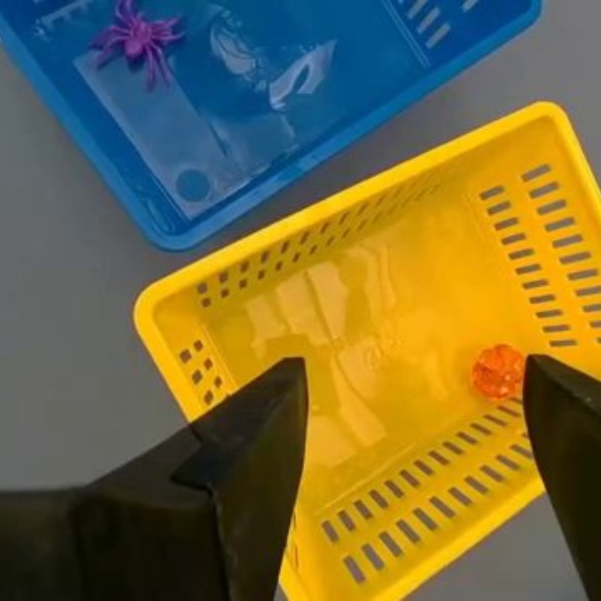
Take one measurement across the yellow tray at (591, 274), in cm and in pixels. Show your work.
True span: about 11.6 cm
Edge pixels: (337, 194), (503, 525)
Apparent span = sqrt((503 - 337)^2 + (525 - 194)^2) = 370 px
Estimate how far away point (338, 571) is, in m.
0.17
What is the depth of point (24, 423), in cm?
18.2
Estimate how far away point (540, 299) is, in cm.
22.9
